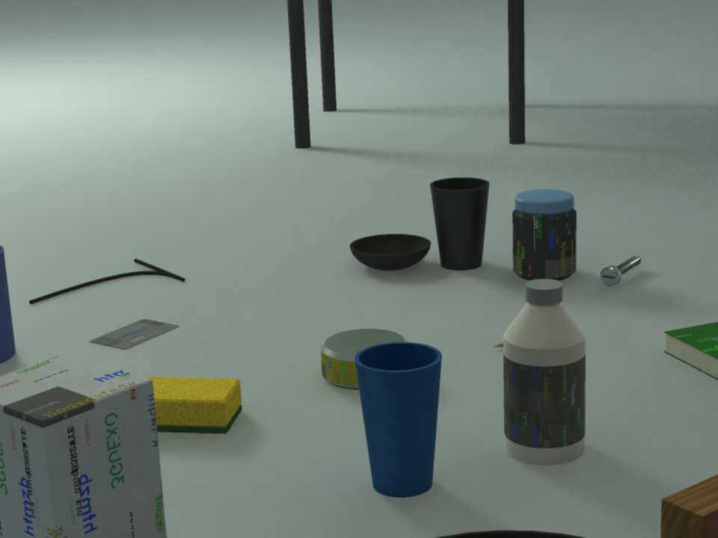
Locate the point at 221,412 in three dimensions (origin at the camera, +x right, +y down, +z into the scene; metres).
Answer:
(-0.120, 0.126, 1.195)

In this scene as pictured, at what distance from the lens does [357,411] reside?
1.239 m

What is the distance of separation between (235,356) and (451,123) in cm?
130.3

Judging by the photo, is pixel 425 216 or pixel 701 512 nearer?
pixel 701 512

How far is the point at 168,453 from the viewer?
1166mm

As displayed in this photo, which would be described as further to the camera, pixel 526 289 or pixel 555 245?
pixel 555 245

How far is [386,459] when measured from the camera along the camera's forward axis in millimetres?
1056

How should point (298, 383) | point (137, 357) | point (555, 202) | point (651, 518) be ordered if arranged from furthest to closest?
point (555, 202) > point (137, 357) > point (298, 383) > point (651, 518)

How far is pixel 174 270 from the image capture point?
170.8 centimetres

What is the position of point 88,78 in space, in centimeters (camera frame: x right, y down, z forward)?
(-67.6, -47.8, 342.3)

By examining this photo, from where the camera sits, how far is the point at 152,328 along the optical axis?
4.888ft

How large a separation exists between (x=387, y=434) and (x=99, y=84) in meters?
2.415

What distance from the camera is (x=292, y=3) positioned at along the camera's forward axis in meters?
2.361

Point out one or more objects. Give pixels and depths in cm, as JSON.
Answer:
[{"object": "jar", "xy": [544, 235], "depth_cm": 157.7}, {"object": "bolt", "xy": [615, 273], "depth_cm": 156.2}]

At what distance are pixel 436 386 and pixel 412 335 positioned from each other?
38.5 cm

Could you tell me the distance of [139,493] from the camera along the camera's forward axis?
739 mm

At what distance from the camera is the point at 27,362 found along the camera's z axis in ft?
4.606

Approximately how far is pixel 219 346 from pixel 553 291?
455mm
